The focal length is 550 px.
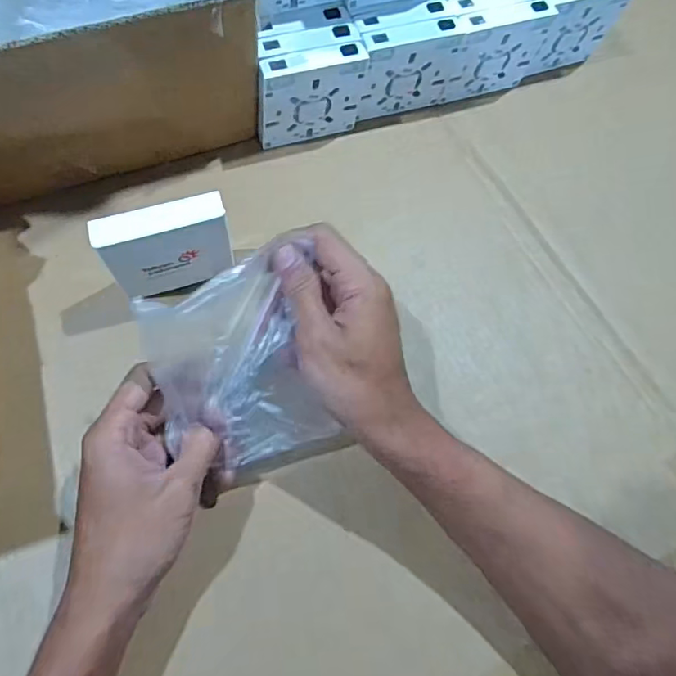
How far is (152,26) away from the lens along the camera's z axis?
0.308 meters

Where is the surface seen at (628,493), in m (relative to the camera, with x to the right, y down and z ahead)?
(0.190, 0.097, 0.411)

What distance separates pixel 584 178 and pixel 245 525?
1.309 ft

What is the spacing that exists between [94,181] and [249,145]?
135 millimetres

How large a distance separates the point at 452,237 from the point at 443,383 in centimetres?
12.3

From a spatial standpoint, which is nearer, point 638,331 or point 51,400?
point 51,400

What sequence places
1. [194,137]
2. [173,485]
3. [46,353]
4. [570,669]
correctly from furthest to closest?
1. [194,137]
2. [46,353]
3. [570,669]
4. [173,485]

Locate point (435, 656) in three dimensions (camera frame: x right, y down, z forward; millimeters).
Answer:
(53, 180, 366)

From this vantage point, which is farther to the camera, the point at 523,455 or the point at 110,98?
the point at 523,455

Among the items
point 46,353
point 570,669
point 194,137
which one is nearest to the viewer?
point 570,669

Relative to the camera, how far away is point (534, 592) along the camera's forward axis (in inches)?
13.13

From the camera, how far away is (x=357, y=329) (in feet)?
1.010

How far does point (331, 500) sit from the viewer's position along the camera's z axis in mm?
377

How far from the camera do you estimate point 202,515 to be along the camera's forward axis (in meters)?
0.365

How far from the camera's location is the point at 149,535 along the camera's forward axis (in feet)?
0.976

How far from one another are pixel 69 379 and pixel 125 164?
176 mm

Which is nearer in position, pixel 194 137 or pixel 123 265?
pixel 123 265

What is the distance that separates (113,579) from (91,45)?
0.304 metres

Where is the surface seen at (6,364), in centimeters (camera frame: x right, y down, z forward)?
(-23.6, 1.7, 37.3)

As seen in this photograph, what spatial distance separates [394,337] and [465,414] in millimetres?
116

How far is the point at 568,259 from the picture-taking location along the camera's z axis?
0.461 meters

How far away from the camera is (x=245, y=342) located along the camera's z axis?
333 millimetres

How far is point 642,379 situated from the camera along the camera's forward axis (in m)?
0.437
